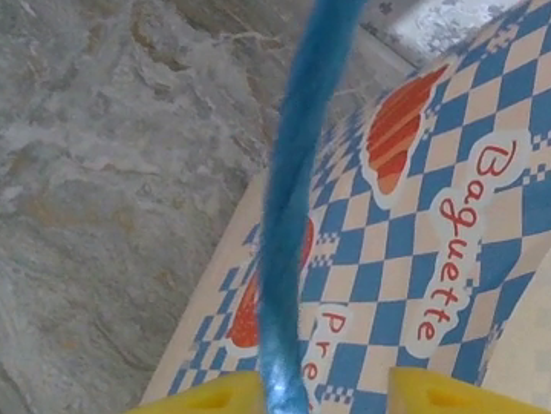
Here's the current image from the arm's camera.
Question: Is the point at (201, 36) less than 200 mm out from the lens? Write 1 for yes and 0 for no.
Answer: 0

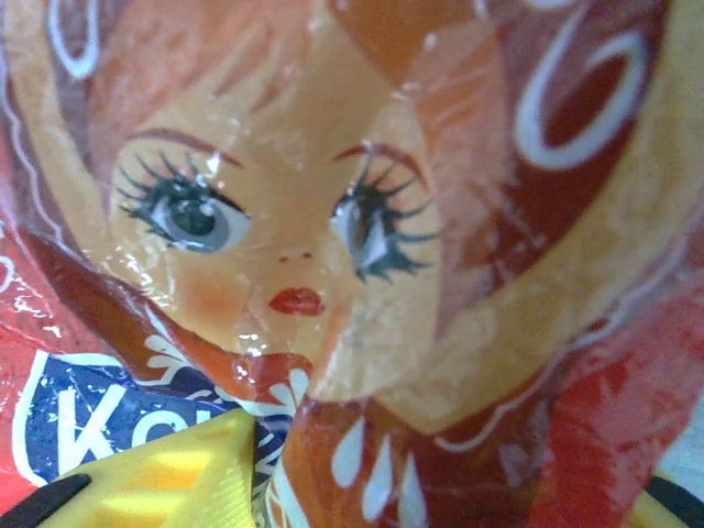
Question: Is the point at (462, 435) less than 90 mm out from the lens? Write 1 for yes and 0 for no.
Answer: 1

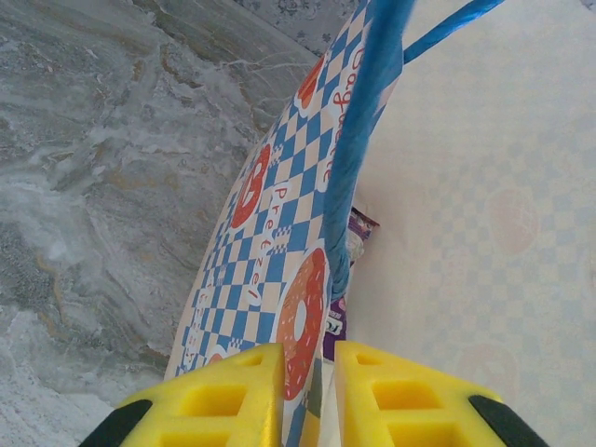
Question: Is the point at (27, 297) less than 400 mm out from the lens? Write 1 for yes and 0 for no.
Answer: 1

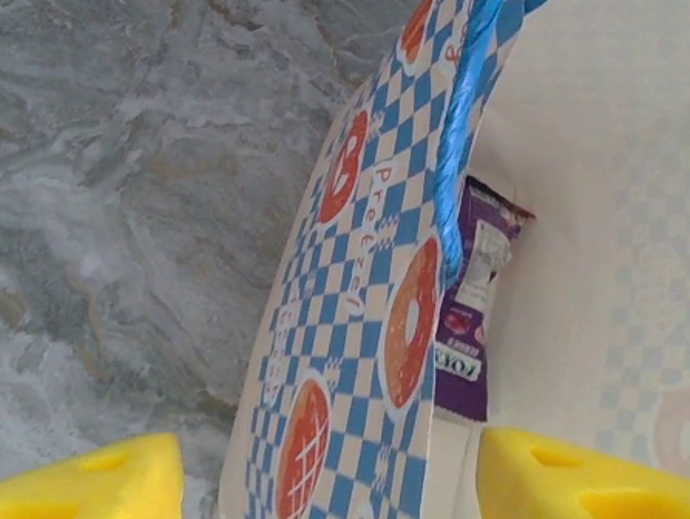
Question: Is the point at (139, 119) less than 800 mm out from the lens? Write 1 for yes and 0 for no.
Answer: 1

